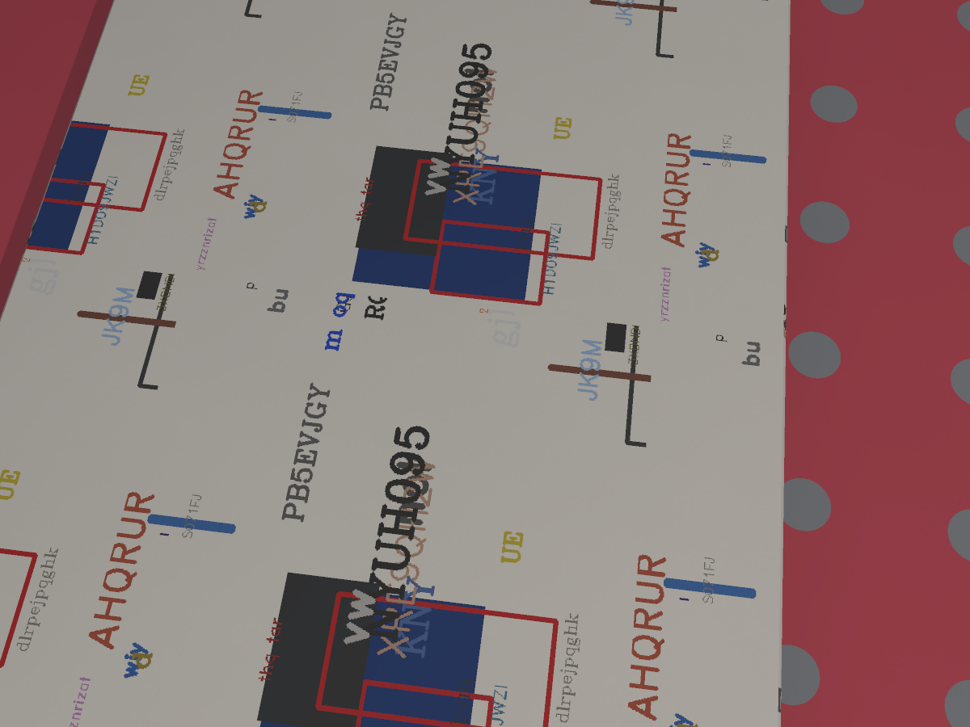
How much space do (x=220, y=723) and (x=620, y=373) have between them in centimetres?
12.8

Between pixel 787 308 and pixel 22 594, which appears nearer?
pixel 22 594

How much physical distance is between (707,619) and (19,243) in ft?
0.841

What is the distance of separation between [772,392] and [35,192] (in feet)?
0.837

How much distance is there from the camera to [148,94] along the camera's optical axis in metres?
0.330

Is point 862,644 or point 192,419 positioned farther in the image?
point 862,644

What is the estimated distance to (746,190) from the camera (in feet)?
1.034

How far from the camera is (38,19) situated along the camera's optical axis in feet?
1.374

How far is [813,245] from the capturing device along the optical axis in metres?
0.375

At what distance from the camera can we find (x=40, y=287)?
0.991 feet

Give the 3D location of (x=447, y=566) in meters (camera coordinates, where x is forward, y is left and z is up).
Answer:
(0.269, 0.009, -0.048)

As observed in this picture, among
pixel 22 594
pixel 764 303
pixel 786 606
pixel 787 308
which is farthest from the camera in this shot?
pixel 787 308

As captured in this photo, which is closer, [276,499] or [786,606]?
[276,499]

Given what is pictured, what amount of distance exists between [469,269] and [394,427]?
0.050 m

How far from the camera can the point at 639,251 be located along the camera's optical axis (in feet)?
1.006

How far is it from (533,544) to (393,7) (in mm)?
174

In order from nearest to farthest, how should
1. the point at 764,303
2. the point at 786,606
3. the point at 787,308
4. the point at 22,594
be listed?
1. the point at 22,594
2. the point at 764,303
3. the point at 786,606
4. the point at 787,308

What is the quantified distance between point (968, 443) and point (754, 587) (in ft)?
0.388

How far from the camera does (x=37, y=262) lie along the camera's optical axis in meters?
0.305

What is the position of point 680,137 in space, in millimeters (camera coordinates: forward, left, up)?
(323, -56, 65)

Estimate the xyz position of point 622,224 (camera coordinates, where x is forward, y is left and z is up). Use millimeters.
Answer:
(310, -38, 38)

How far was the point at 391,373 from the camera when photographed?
0.954 ft

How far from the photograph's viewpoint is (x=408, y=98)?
0.329m
